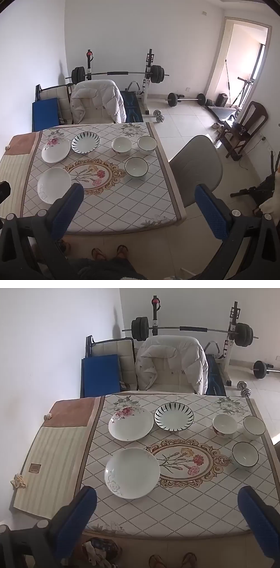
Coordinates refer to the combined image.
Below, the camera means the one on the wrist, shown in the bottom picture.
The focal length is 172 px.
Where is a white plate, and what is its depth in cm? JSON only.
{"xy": [132, 472], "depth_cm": 59.3}
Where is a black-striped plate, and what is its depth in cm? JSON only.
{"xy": [174, 416], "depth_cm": 74.6}
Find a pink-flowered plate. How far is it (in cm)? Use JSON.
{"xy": [131, 423], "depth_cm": 73.0}
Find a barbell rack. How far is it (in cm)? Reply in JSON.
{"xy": [190, 328], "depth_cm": 164.4}
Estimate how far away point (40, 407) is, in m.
0.723
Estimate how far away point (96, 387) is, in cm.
115.9
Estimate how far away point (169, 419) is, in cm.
74.0
